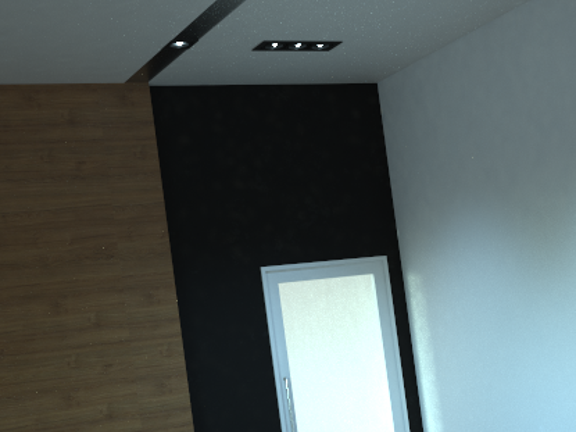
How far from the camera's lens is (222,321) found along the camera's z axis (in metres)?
10.2

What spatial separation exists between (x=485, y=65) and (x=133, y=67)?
268 centimetres

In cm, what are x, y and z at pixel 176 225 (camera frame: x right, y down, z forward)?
(-89, 9, 1019)

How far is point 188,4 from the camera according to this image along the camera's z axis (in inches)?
323

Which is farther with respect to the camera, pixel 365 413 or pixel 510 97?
pixel 365 413

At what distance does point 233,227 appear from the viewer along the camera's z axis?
10.4 meters

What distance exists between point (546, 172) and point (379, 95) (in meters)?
2.60

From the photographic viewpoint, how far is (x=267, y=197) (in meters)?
10.5

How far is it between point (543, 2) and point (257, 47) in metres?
2.16

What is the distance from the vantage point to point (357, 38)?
9492 millimetres

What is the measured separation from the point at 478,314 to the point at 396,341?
3.82 feet

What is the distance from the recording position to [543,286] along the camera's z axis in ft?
29.5

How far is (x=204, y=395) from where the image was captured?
396 inches

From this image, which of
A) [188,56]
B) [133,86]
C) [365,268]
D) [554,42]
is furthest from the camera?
[365,268]

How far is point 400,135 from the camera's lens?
426 inches

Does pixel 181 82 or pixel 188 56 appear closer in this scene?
pixel 188 56

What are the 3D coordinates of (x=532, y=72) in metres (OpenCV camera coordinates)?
(1.78, -1.05, 8.96)

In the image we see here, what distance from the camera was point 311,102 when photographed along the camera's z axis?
10851mm

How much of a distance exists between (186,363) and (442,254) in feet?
7.53

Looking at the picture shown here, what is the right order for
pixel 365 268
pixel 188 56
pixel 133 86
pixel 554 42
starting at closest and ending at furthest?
pixel 554 42, pixel 188 56, pixel 133 86, pixel 365 268

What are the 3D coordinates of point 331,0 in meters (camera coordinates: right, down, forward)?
(0.30, -1.44, 8.43)

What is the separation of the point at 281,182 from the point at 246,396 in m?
1.84

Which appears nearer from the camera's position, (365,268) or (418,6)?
(418,6)
